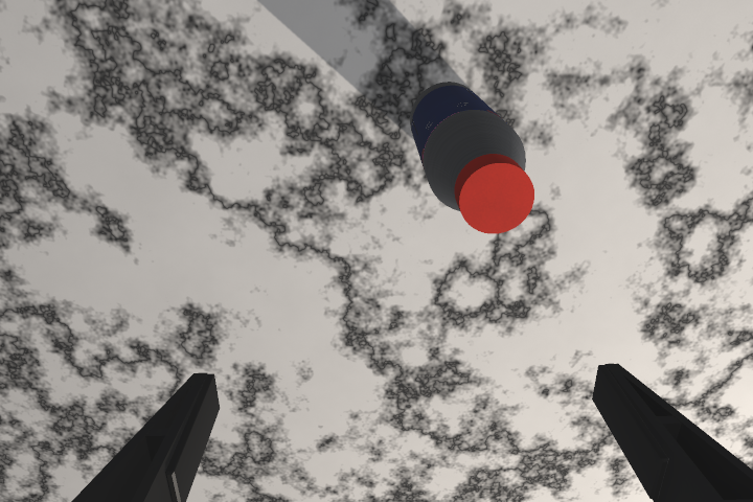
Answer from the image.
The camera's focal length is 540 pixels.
Work out how far the gripper fingertips are from the bottle. (Unit: mm)
=> 112
how far do my fingers have to go to hit pixel (290,89), each way
(Unit: mm)
=> 58 left; 51 up; 229 forward
Compute the distance from the fingertips to pixel (120,321). (Unit: mm)
=> 328
Does pixel (98,470) lie left or right of the jaws?
=> left
How far is pixel (98,470) from the tool's pointing line, up or down, in the wrist camera image (mm)?
=> 273 down
How far does the arm still need to advance before the fingertips are even with pixel (98,470) (mm)?
=> 238
